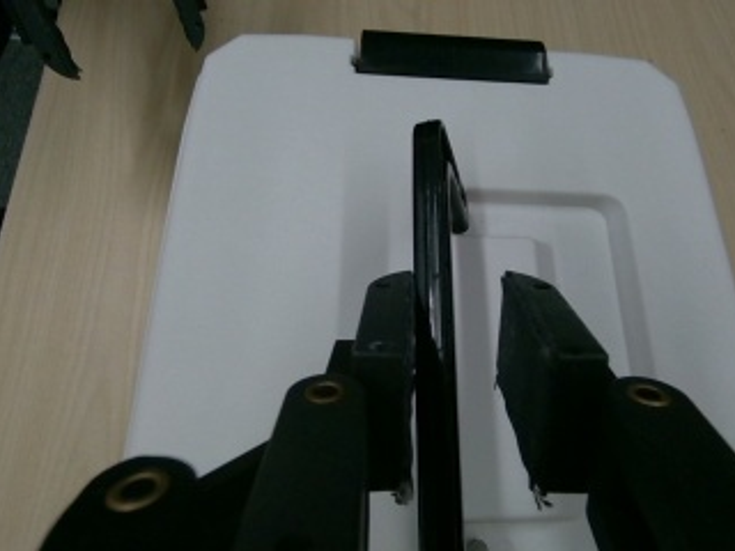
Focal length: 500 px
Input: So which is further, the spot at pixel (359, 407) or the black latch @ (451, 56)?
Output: The black latch @ (451, 56)
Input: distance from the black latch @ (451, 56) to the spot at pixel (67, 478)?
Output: 26.6 cm
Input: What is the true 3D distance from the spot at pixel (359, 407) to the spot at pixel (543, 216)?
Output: 12.4 cm
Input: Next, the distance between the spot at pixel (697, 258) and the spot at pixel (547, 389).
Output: 12.4 cm
